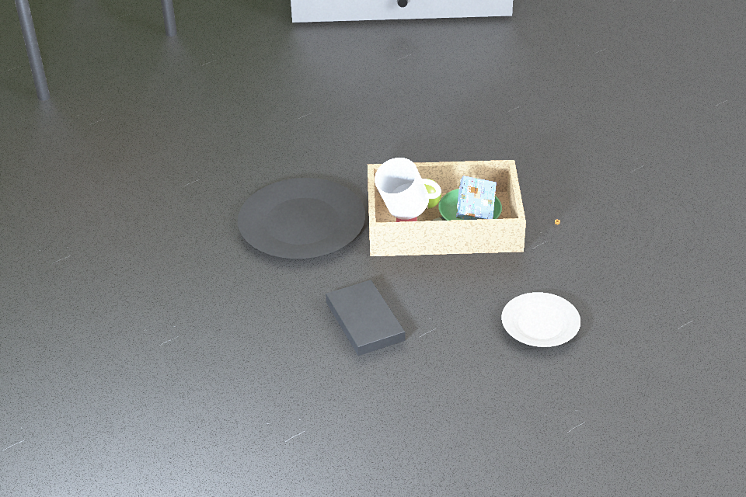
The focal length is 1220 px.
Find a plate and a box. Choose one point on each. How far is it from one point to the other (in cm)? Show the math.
Plate: pixel (541, 319), depth ≈ 224.0 cm
Box: pixel (475, 199), depth ≈ 240.7 cm
Difference in the image plane ≈ 25.1 cm
Depth difference = 240.7 − 224.0 = 16.7 cm
Total distance = √(difference in the image plane² + depth difference²) = √(25.1² + 16.7²) = 30.1 cm
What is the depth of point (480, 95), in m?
2.806
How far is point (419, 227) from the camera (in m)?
2.344
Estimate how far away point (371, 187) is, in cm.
243.3
